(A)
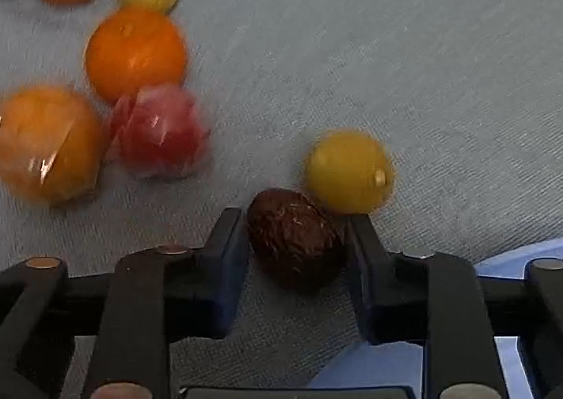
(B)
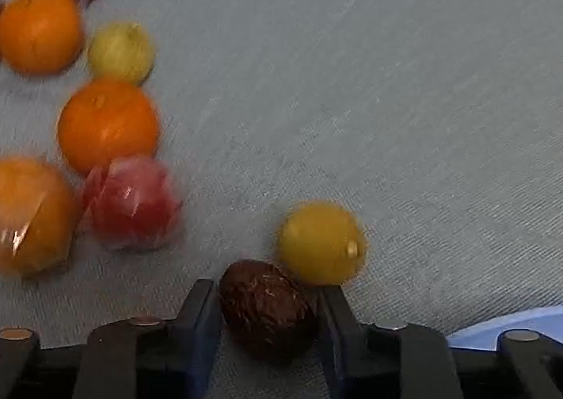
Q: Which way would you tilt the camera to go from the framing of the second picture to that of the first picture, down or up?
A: Down
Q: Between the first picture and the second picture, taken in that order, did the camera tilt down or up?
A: Up
